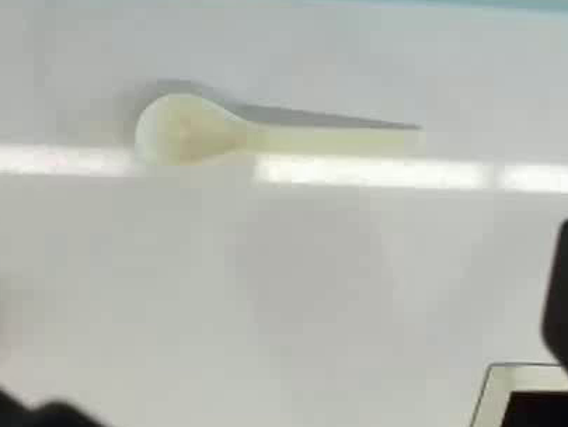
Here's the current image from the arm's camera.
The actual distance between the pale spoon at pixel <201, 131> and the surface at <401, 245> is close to 132 mm.
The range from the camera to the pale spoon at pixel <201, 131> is 493 mm.
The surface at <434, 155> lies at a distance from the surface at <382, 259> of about 62 mm.
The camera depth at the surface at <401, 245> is 561 mm.
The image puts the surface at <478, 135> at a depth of 544 mm.
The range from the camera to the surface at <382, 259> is 562 mm.
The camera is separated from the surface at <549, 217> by 582 mm.
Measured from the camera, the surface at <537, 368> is 629 mm away.
